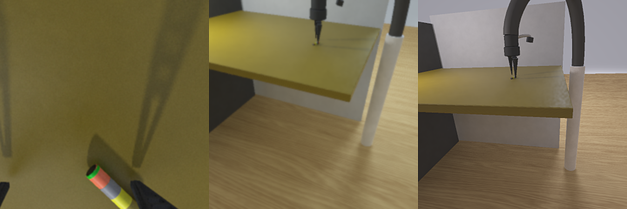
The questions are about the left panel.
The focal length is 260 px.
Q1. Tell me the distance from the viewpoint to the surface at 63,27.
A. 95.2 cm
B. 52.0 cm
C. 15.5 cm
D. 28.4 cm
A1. C

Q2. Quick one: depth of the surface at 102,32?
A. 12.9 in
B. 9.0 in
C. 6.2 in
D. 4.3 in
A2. C

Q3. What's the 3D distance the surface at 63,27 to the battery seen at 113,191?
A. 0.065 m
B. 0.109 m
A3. B

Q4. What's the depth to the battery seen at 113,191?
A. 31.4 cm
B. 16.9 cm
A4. B

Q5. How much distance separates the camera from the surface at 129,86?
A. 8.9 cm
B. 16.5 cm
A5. B

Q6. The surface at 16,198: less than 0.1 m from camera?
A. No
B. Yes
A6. A

